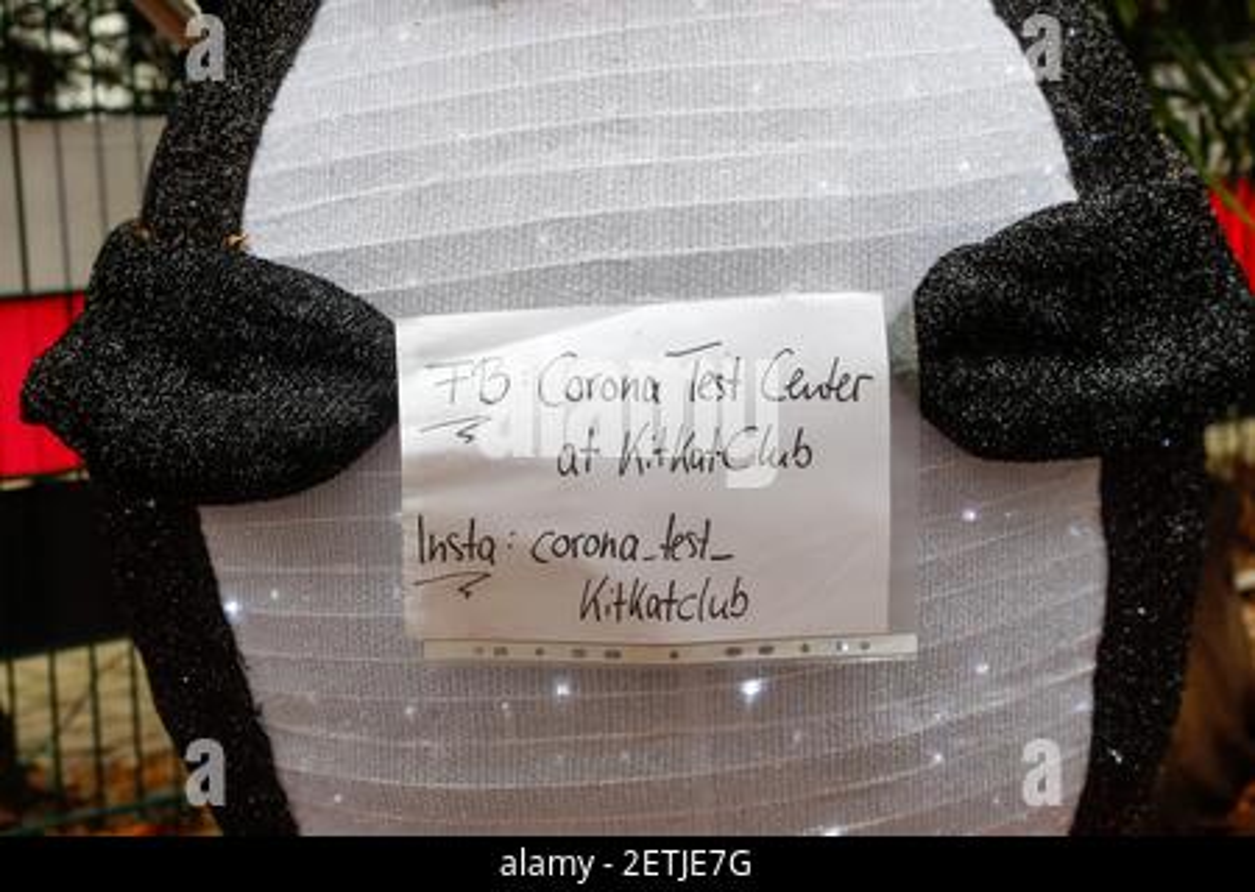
Quick check: width of the white paper note?
0.29m
Give me the range from the camera to the white paper note.
1.63m
